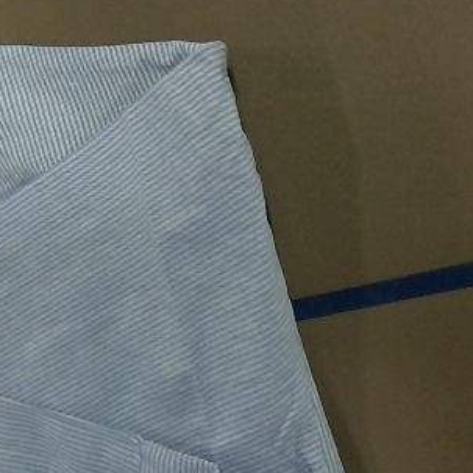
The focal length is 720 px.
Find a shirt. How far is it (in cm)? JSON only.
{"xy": [28, 227], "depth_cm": 33.0}
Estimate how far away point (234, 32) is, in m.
0.305
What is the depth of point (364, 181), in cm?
29.8
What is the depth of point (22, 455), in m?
0.350
